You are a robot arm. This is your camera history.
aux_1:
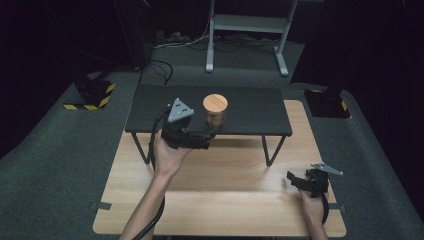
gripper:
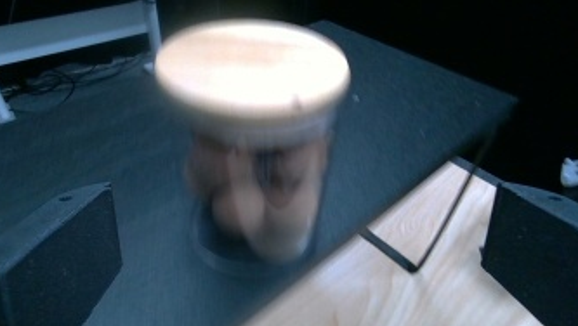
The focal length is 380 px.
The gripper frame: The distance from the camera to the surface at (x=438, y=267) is 42.2 centimeters.
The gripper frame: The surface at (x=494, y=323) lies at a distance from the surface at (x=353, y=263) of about 14.3 centimeters.
